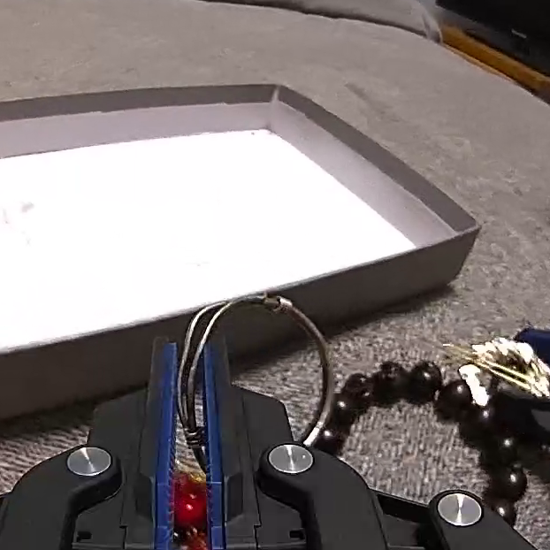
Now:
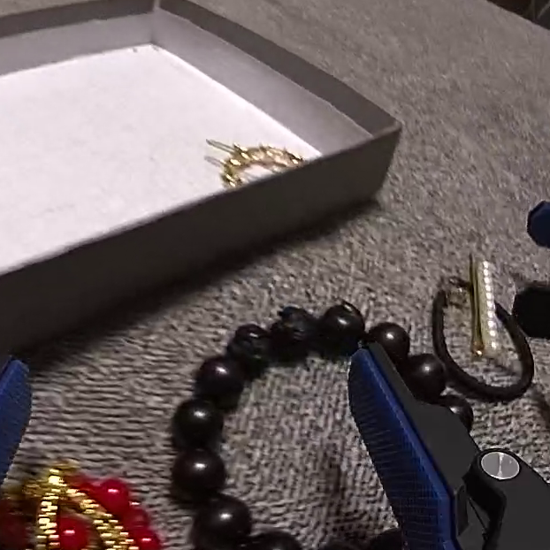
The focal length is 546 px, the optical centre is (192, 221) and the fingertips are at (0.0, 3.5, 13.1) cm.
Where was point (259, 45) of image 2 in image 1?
[362, 143]
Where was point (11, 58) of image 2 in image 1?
[144, 126]
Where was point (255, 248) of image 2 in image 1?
[361, 315]
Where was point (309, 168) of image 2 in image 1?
[405, 256]
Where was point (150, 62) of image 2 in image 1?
[266, 145]
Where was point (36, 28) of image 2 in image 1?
[170, 104]
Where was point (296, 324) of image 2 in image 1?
[394, 375]
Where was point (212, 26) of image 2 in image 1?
[322, 121]
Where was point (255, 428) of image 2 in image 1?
[363, 448]
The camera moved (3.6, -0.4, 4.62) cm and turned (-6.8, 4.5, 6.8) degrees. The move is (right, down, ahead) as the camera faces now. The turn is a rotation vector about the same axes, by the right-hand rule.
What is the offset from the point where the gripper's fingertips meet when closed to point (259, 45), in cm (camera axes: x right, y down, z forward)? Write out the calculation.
Same point in image 1: (362, 143)
Lens distortion: too large to triangulate
Depth: about 26.9 cm
Right of the camera: about 3.4 cm
Down from the camera: about -9.1 cm
Offset = (right, down, depth) - fingertips = (3.4, -9.1, 26.9) - (0.0, 3.5, 13.1) = (3.4, -12.6, 13.8) cm
Between the fingers? no
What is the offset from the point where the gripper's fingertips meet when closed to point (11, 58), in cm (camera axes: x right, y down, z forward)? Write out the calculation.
Same point in image 1: (144, 126)
Lens distortion: too large to triangulate
Depth: about 28.5 cm
Right of the camera: about -10.2 cm
Down from the camera: about -9.2 cm
Offset = (right, down, depth) - fingertips = (-10.2, -9.2, 28.5) - (0.0, 3.5, 13.1) = (-10.2, -12.7, 15.4) cm
Between the fingers? no
